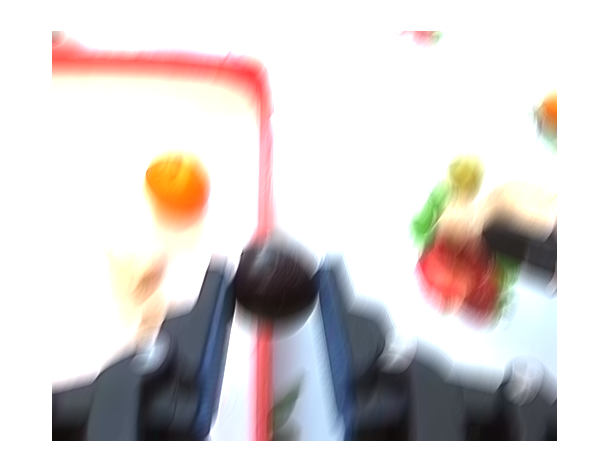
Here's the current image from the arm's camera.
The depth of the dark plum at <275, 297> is 11.8 centimeters.
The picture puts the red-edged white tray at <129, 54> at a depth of 24.6 centimeters.
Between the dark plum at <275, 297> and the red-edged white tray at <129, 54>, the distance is 21.6 centimeters.
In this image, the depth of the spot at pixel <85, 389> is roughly 7.5 centimeters.
